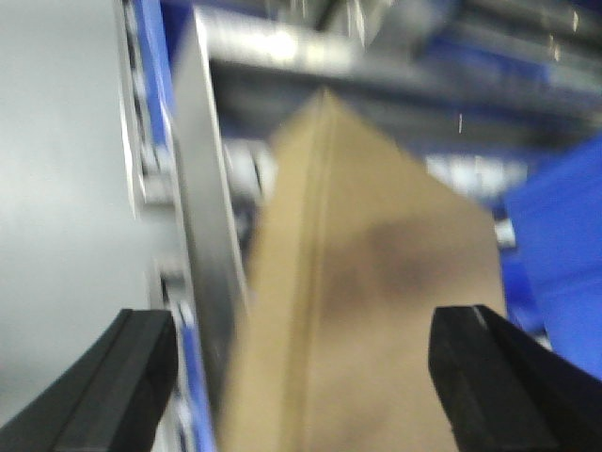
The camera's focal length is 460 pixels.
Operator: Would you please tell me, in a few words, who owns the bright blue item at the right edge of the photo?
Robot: Sorry, the photo can't tell.
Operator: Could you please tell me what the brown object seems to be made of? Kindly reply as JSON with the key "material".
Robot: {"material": "cardboard"}
Operator: In terms of distance to the camera, which is greater: the spot at pixel (553,246) or the spot at (367,301)? Answer in JSON.
Robot: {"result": "spot at pixel (553,246)"}
Operator: Assess if the spot at pixel (329,226) is at a larger distance from the camera than the spot at pixel (389,243). Answer in JSON.
Robot: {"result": false}
Operator: How much distance separates the camera from the spot at pixel (492,355)? (Unit: centimetres) Round it. Answer in JSON.
Robot: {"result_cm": 10}
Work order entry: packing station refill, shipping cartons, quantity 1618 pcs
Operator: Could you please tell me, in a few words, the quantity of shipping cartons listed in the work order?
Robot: 1618 pcs
Operator: How do the spot at pixel (41,249) and the spot at pixel (375,270) compare, which is closer to the camera? Answer in JSON.
Robot: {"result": "spot at pixel (375,270)"}
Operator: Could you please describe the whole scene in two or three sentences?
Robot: A blurry view shows a tan, box-like object in the middle, with two dark gripper fingertips at the bottom of the picture. Grey metallic-looking rails and surfaces lie to the left and along the top, and there is a bright blue item on the right.
